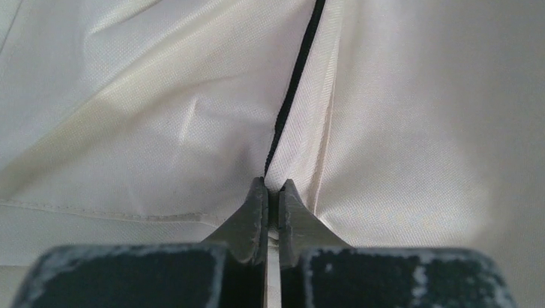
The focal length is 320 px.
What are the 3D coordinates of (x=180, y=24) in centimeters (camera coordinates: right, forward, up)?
(-4.9, 17.0, 6.9)

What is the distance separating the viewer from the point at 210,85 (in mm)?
180

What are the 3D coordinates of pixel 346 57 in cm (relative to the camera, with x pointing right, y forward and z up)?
(4.1, 17.6, 5.3)

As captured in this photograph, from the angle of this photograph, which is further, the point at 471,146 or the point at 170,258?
the point at 471,146

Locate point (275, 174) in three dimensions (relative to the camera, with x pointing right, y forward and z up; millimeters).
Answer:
(1, 152, -9)

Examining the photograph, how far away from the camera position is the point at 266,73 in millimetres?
181

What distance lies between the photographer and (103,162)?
0.572 feet

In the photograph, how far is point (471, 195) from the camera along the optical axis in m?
0.169

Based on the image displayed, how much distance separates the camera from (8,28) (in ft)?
0.619

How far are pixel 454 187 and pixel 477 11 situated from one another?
0.100 meters

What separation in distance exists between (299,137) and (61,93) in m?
0.130

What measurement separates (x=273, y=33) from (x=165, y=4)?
0.203 ft

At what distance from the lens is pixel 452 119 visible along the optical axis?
0.576ft

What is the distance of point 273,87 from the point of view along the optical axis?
0.179 m

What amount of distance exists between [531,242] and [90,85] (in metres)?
0.245

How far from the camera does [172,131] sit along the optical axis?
0.567 ft

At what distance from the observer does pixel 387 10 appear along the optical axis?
0.176 m

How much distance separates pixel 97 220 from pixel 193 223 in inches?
2.02

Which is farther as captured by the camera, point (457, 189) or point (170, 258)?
point (457, 189)

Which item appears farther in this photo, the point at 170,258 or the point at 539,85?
the point at 539,85

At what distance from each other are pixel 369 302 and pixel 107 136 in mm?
176
